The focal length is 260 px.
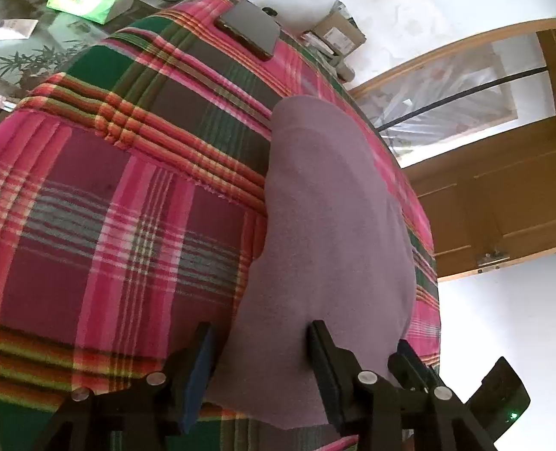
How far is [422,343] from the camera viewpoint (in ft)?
1.253

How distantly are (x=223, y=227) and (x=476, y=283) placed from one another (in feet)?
5.356

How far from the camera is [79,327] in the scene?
0.076 metres

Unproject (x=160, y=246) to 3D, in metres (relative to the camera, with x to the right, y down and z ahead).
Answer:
(-0.056, 0.009, 0.115)

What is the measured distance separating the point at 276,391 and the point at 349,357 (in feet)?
0.111

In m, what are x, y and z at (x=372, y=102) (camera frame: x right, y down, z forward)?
(0.655, -0.862, 1.587)

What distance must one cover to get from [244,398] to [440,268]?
137.1 centimetres

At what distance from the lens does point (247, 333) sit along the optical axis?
0.099m

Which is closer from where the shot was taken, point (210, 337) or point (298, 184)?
point (210, 337)

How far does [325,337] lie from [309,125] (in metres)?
0.116

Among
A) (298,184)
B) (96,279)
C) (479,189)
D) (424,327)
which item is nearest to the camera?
(96,279)

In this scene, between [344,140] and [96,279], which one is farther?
[344,140]

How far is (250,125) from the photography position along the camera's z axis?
0.636 feet

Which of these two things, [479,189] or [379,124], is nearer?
[479,189]

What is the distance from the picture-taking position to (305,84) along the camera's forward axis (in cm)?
31.0

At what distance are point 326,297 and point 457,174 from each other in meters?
1.861

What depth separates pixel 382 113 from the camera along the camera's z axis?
164.0 cm

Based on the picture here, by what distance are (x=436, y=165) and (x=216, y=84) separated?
6.510 feet

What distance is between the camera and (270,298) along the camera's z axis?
10.4 cm

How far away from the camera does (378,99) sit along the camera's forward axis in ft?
5.095

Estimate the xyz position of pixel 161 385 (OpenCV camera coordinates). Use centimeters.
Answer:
(-3.7, 5.0, 6.5)

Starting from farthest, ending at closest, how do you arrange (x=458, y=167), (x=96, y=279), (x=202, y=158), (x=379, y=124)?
(x=379, y=124), (x=458, y=167), (x=202, y=158), (x=96, y=279)

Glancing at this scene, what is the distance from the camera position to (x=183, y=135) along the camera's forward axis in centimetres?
14.4
